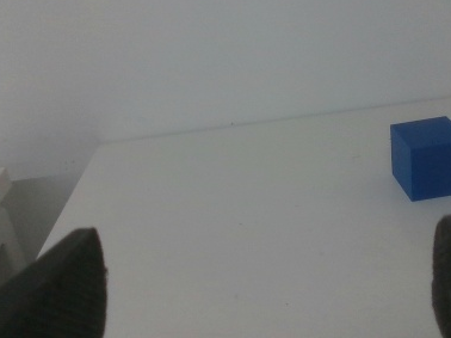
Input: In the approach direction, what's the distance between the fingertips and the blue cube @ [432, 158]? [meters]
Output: Approximately 0.286 m
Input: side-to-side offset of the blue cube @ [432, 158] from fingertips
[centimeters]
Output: Right by 13.5 cm
